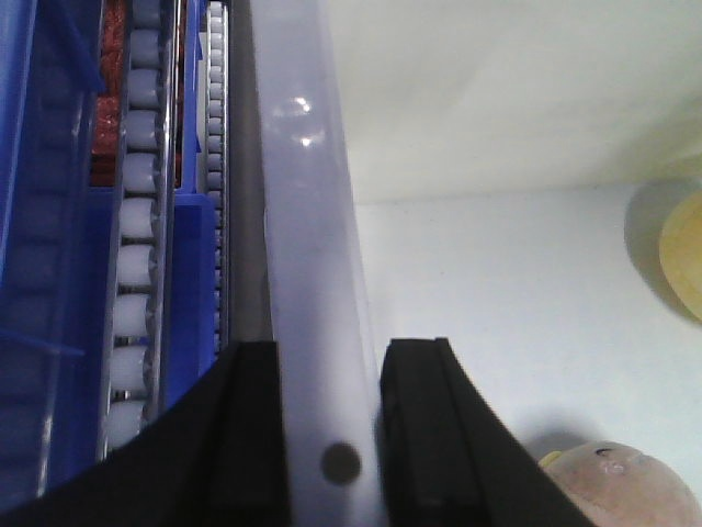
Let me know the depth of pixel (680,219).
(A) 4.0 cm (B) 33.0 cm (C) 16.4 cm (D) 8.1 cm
B
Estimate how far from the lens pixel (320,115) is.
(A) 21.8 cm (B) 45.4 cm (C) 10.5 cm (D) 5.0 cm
C
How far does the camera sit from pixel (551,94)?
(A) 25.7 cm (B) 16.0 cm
A
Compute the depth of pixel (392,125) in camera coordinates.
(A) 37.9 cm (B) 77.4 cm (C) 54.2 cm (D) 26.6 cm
D
